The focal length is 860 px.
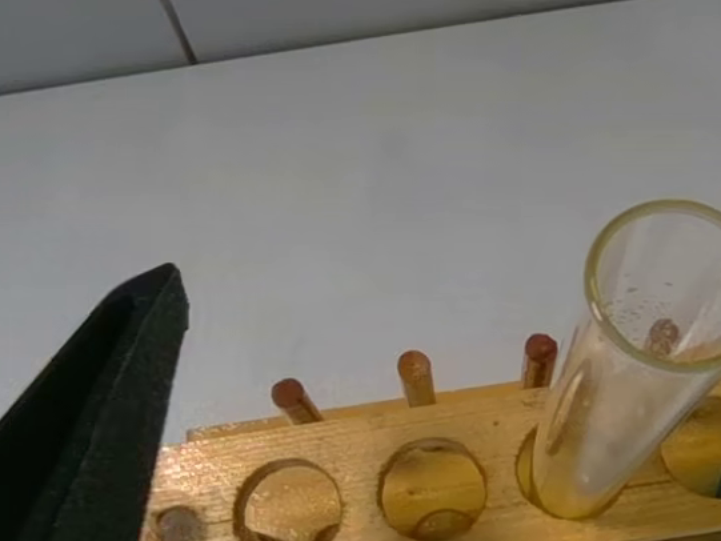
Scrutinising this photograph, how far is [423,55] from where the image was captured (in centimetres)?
34.9

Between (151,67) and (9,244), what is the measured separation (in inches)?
3.64

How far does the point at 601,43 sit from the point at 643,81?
2.5 cm

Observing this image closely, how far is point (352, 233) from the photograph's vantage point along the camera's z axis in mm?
314

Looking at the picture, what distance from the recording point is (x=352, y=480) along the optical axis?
0.181 m

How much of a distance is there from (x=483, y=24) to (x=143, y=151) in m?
0.145

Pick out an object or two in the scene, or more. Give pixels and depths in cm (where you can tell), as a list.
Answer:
- wooden rack [328, 457]: 18.4 cm
- test tube [636, 379]

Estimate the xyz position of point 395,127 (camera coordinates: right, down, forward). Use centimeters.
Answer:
(1.4, -5.5, 33.4)

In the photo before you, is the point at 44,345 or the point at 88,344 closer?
the point at 88,344

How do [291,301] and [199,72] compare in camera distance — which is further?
[199,72]

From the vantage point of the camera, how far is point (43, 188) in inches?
13.52

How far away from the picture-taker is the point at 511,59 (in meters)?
0.342

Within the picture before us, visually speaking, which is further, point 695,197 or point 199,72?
point 199,72

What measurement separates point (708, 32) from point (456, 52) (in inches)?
3.94

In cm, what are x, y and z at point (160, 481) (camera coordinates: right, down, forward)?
(-4.3, 4.6, 18.6)

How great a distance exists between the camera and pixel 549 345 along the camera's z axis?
204 mm

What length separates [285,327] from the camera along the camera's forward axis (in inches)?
11.82

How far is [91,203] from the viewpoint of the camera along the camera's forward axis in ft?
1.105
